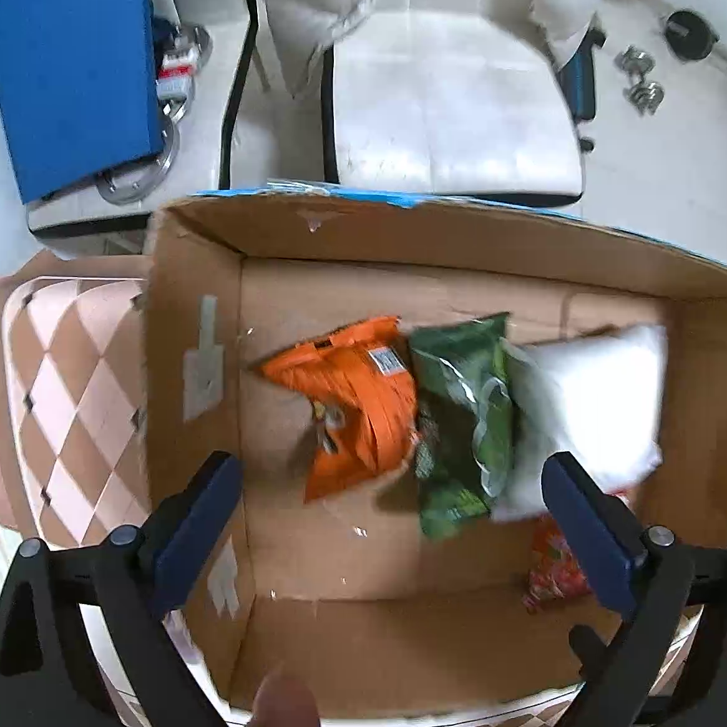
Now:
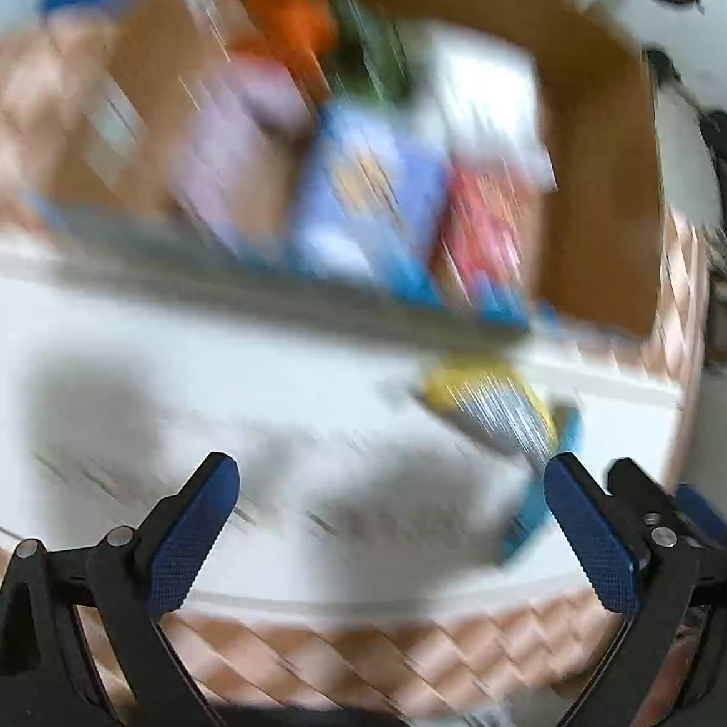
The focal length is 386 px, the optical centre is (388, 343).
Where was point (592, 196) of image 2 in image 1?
[688, 469]
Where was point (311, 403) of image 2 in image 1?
hidden
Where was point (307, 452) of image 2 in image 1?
hidden
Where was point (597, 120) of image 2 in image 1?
[711, 376]
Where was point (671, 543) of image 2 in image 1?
on the gripper
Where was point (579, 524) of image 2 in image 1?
on the gripper
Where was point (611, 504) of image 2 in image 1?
on the gripper
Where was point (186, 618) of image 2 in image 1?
out of view
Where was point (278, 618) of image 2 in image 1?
out of view
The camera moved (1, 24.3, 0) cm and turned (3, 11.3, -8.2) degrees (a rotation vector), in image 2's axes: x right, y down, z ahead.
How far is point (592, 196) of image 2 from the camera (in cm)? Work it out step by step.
Match in image 1: (688, 469)
Lens distortion: too large to triangulate
Estimated depth ≈ 24.3 cm
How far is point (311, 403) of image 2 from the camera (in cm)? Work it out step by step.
Match in image 1: hidden, so can't triangulate
Estimated depth ≈ 24.0 cm
